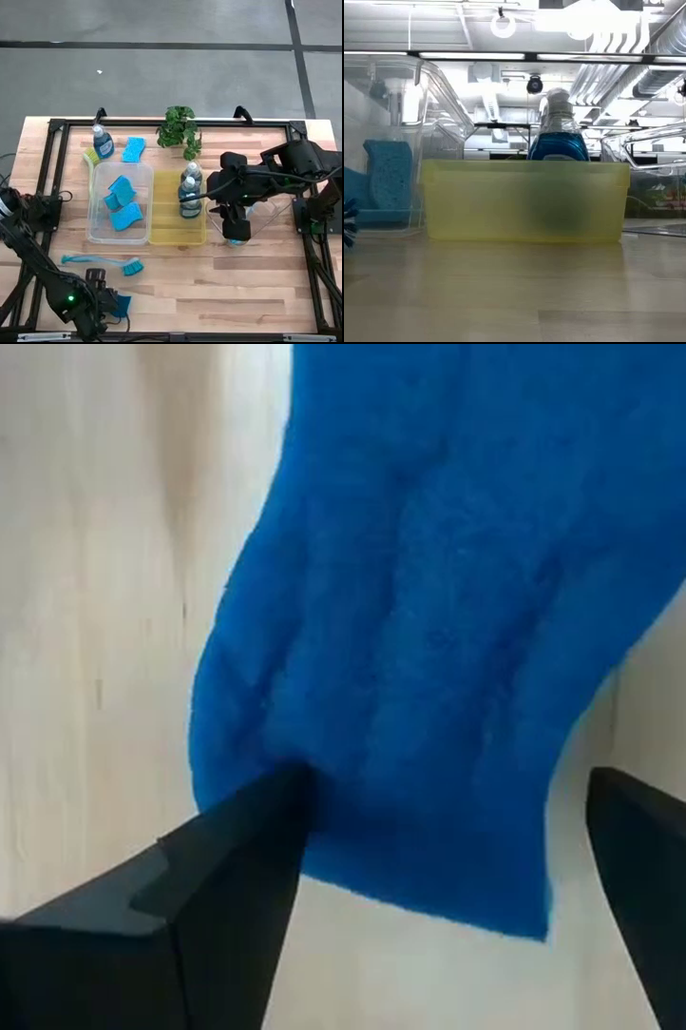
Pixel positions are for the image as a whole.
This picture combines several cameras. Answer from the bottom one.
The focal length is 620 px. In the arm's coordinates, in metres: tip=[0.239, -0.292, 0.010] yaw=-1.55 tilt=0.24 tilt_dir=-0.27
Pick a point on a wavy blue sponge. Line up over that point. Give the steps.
Wavy blue sponge: pixel (452, 611)
Going straight down, the gripper lands at: (457, 799)
Offset right in the image ≈ -0.002 m
Offset up in the image ≈ 0.033 m
Image right, in the arm's axes = (cos(yaw), sin(yaw)) = (cos(-1.55), sin(-1.55)) = (0.021, -1.000)
Image up, in the arm's axes = (-sin(yaw), cos(yaw)) = (1.000, 0.021)
Move = offset right · image right + offset up · image up = -0.002 · (0.021, -1.000) + 0.033 · (1.000, 0.021) = (0.033, 0.003) m
Goal = tip + move = (0.239, -0.292) + (0.033, 0.003) = (0.272, -0.289) m
Distance to move = √(0.033² + 0.003²) = 0.033 m
Already lined up (within 0.02 m)? 0.033 ≥ 0.02, so no
